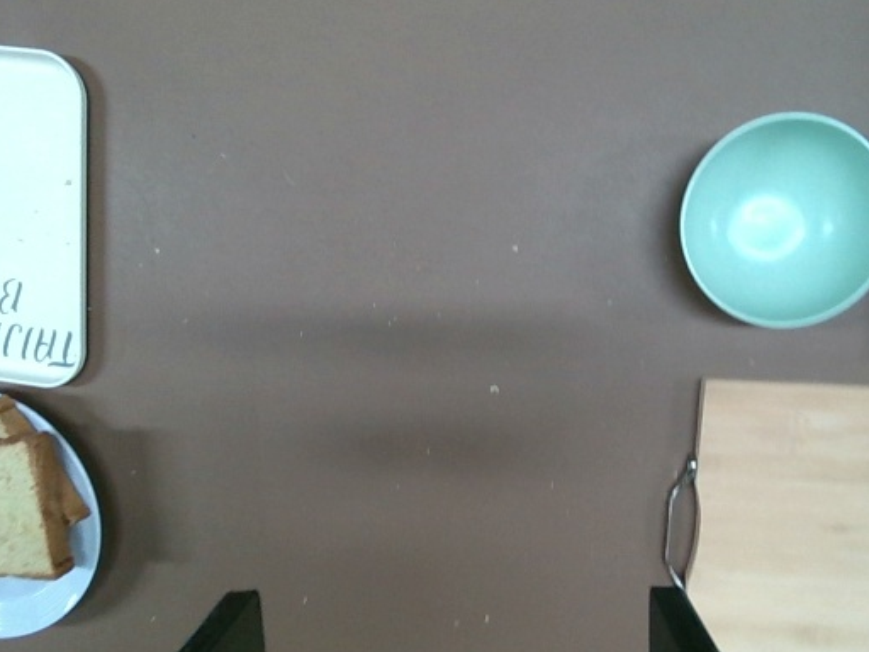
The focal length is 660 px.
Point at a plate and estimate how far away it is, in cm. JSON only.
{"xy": [19, 97], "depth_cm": 50.7}
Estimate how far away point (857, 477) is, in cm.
47.6
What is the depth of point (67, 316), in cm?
53.4
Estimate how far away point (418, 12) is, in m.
0.467
